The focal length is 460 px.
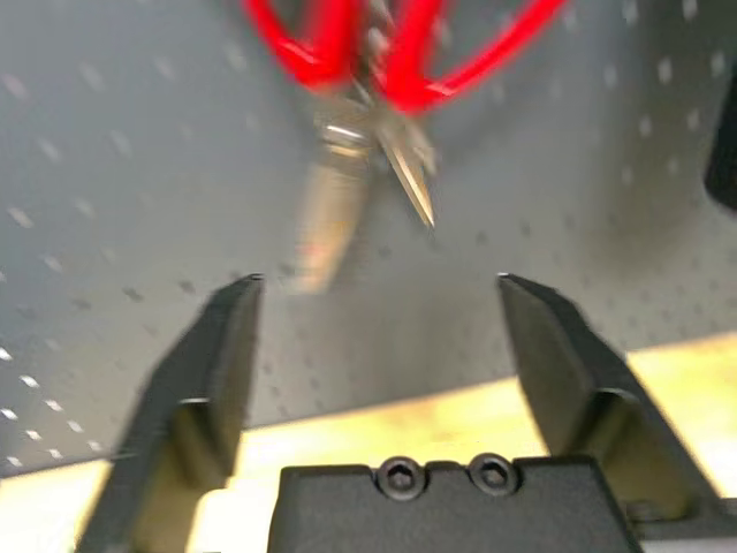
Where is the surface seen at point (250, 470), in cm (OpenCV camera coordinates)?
(-7.7, 12.7, 29.7)

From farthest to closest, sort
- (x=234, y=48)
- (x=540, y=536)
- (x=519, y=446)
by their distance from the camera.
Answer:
(x=519, y=446) > (x=234, y=48) > (x=540, y=536)

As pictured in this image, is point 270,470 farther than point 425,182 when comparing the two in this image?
Yes

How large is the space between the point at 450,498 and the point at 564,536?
0.015 metres

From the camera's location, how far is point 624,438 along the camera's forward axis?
8.1 centimetres

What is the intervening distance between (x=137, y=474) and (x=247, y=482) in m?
0.247

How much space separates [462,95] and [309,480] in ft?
0.489

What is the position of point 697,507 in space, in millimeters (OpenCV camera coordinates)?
(48, 33, 65)

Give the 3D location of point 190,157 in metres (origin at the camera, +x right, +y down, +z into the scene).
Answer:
(-0.069, -0.048, 0.177)

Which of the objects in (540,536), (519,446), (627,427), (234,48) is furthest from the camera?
(519,446)

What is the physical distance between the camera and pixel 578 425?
0.290 feet

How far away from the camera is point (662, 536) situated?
61mm

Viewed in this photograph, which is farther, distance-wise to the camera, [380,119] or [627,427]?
[380,119]

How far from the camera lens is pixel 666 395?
1.007 ft

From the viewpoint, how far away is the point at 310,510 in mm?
62

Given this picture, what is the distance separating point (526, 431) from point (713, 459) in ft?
0.368

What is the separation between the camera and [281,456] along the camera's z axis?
30.0 cm

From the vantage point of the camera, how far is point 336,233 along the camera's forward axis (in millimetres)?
208

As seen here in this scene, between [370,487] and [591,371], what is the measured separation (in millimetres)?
49

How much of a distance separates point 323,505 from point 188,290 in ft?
0.589

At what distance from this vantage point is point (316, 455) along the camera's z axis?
300 millimetres

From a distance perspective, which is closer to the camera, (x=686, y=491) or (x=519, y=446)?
(x=686, y=491)

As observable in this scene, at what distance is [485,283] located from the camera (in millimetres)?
228
